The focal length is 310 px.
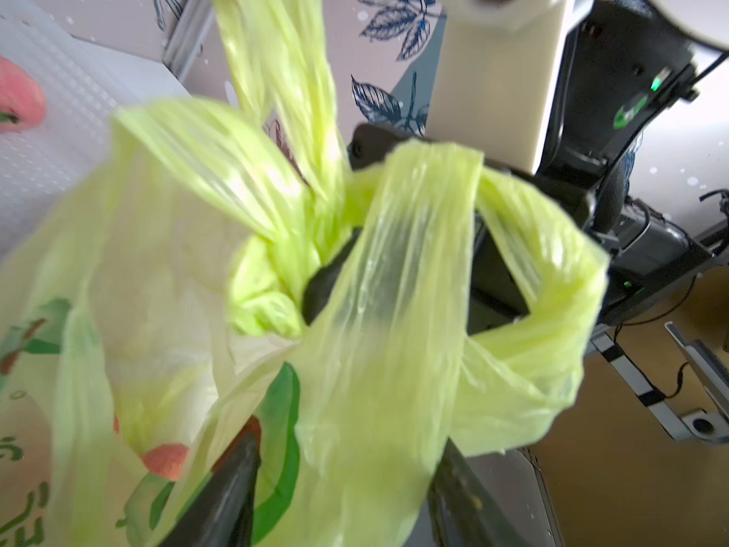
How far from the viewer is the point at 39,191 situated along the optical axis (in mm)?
282

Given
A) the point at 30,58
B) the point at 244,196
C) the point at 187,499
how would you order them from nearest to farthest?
the point at 244,196 → the point at 187,499 → the point at 30,58

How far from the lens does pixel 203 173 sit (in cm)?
5.5

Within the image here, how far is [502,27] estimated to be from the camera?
10.3 centimetres

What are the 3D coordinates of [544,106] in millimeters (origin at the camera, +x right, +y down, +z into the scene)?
(64, -56, 116)

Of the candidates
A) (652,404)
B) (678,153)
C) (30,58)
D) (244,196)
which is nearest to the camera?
(244,196)

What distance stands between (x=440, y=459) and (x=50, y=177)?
0.440 metres

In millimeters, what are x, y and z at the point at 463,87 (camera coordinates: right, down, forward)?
(39, -69, 126)

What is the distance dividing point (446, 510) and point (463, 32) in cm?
14.0

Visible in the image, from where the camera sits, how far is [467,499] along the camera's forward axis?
71 mm

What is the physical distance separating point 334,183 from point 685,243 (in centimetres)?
42.2

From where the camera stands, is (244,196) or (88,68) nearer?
(244,196)

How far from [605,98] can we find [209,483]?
0.711ft

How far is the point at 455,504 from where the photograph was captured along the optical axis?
2.90 inches

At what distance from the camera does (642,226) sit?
0.269 metres

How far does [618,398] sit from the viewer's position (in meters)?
0.777

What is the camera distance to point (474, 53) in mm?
116

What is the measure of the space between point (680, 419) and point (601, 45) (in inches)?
28.90

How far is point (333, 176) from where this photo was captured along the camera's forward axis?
0.252ft

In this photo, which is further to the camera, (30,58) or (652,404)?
(652,404)

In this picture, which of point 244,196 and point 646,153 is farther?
point 646,153

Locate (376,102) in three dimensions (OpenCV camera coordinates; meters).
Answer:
(0.023, -0.336, 0.648)

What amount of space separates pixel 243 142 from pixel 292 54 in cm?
2.5
